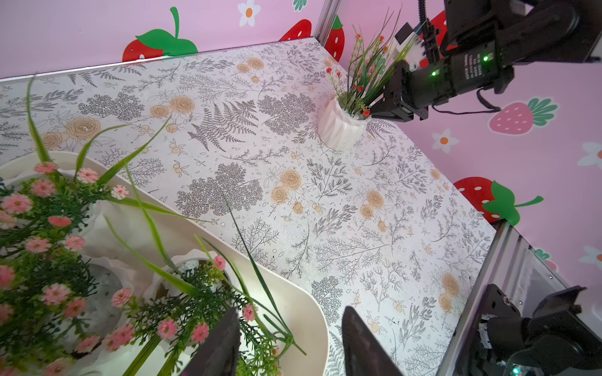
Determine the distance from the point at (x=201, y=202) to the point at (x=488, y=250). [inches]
24 inches.
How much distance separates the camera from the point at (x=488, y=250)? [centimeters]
47 centimeters.
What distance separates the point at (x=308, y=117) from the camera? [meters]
0.47 meters.
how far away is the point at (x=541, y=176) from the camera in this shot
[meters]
0.45 meters.
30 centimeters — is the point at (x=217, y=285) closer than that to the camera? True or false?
True.
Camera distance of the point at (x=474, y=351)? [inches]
14 inches.
